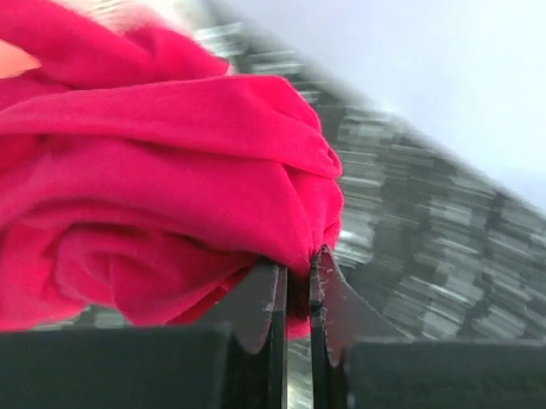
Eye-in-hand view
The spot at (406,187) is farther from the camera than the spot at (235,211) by 572 mm.
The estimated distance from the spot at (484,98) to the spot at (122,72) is 523 mm.
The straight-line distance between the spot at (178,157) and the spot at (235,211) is 25 mm.
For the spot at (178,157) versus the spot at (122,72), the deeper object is the spot at (122,72).
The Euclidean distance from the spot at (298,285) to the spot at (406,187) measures 610 mm.
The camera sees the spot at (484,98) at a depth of 569 mm.
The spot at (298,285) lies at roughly 121 mm from the camera.
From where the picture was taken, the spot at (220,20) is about 578 mm away.
